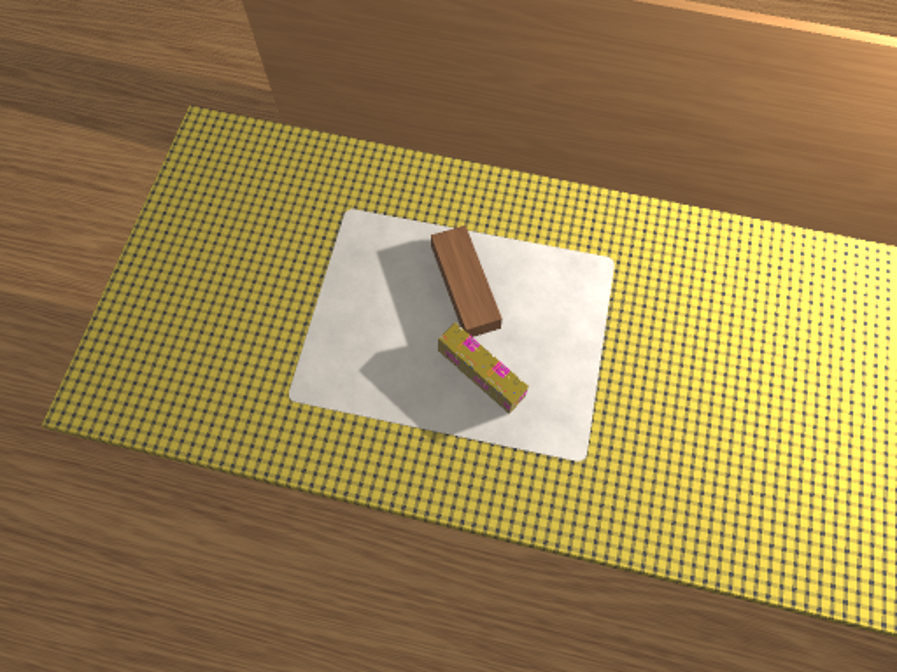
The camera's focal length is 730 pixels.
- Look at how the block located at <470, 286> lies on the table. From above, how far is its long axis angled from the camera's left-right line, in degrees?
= 72
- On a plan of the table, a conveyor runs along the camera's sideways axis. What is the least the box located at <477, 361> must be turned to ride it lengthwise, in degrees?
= 43
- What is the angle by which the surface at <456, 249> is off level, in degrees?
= 0
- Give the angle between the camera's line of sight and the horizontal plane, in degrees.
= 68
